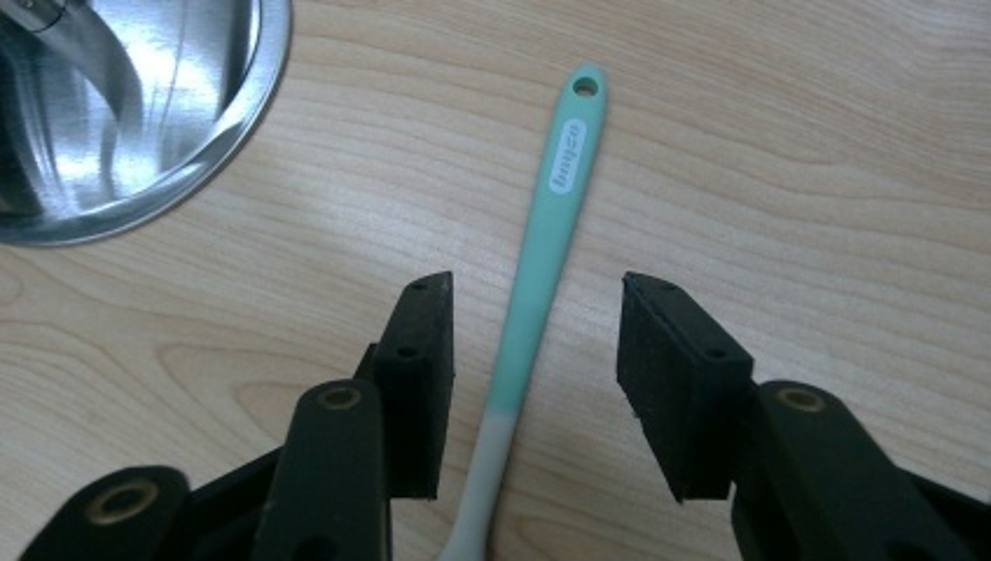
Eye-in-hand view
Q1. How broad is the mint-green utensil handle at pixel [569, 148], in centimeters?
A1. Just about 1.3 cm.

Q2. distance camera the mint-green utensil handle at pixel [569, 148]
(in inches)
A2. Maybe 6.1 in.

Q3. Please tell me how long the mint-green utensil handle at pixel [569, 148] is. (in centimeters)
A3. That's around 10.9 cm.

